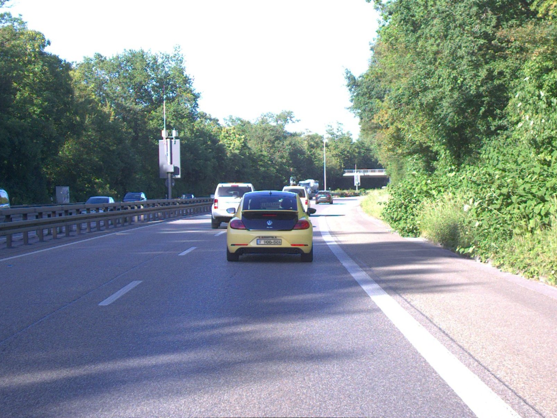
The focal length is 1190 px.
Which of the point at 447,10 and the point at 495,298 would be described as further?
the point at 447,10

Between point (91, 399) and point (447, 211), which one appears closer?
point (91, 399)

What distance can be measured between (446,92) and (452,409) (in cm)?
3710

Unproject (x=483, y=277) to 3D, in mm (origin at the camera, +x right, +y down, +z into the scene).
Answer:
(3458, 1154, 20150)

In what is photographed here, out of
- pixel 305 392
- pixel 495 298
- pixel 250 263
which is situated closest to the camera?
pixel 305 392

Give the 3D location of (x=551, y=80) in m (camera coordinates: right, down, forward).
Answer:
(7.80, -3.65, 34.08)

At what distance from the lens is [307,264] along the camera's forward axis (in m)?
23.4

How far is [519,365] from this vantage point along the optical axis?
1040 cm

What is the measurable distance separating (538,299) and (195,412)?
30.9 feet

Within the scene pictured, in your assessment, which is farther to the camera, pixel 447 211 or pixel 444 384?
pixel 447 211

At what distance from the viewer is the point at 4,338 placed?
11849mm

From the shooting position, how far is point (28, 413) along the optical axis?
26.5 ft

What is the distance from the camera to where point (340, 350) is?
36.7 ft

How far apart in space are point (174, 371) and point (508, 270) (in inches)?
539

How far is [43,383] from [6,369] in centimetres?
85

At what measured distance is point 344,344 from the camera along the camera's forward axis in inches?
456

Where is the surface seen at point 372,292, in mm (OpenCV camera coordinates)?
(1347, 1193, 17106)

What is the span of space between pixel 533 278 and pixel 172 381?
1214 cm

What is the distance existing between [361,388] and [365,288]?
8958 millimetres

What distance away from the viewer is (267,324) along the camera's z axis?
43.3ft

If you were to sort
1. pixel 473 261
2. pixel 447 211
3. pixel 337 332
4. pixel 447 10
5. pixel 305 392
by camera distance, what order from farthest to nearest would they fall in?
pixel 447 10 > pixel 447 211 > pixel 473 261 > pixel 337 332 > pixel 305 392

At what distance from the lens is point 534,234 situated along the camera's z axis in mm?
23333

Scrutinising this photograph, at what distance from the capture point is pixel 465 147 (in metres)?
55.7
